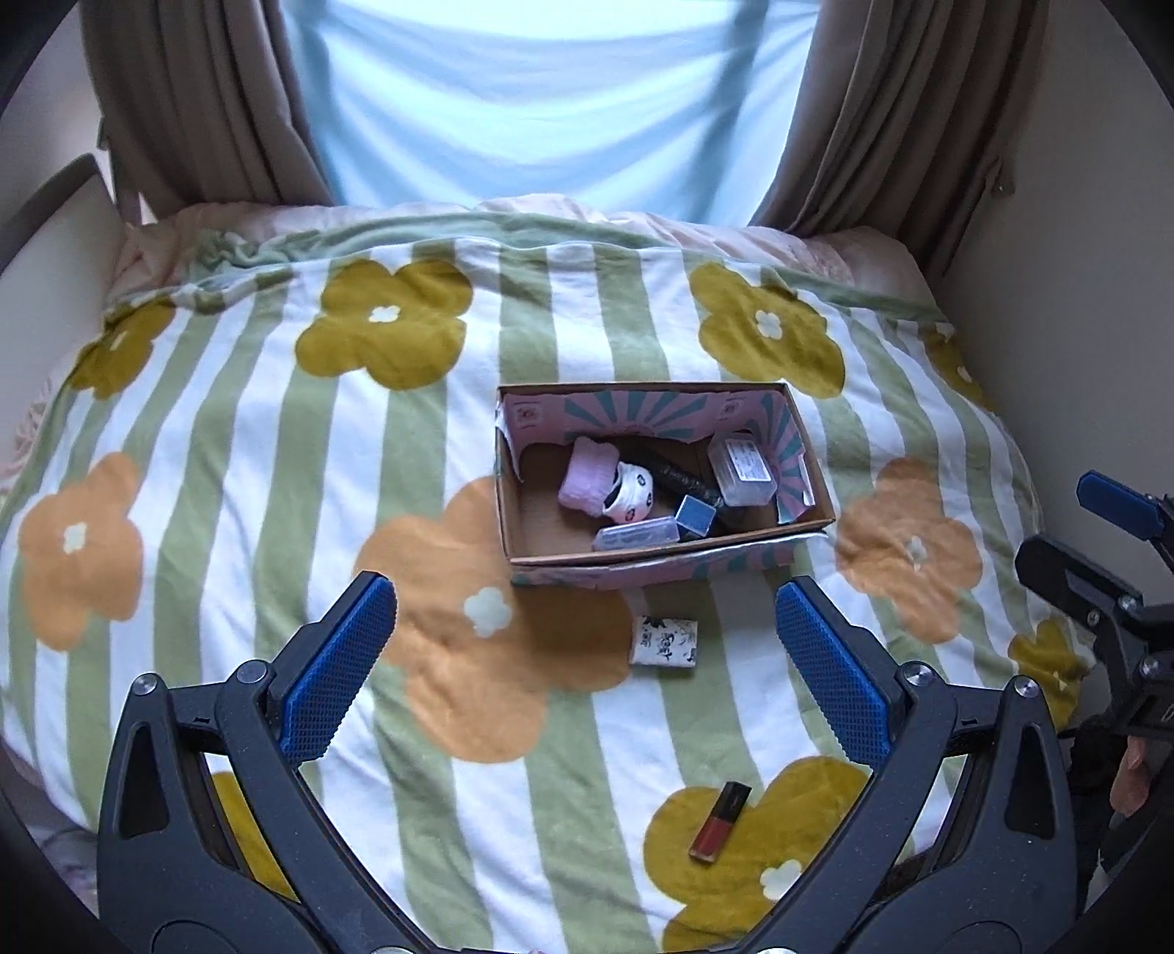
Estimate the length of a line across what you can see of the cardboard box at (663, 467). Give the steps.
True span ≈ 19.8 cm
Endpoints: (662, 383), (666, 581)
Apparent span = sqrt((666 - 662)^2 + (581 - 383)^2) = 198 px
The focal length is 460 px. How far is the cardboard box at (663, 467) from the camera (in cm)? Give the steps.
Distance from the camera = focal length * true span / apparent span = 460 * 19.8 / 198 = 46.0 cm
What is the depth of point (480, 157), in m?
0.821
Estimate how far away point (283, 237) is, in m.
0.625
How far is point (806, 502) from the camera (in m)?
0.435
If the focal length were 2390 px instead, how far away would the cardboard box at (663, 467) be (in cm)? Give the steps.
Distance from the camera = focal length * true span / apparent span = 2390 * 19.8 / 198 = 239.0 cm
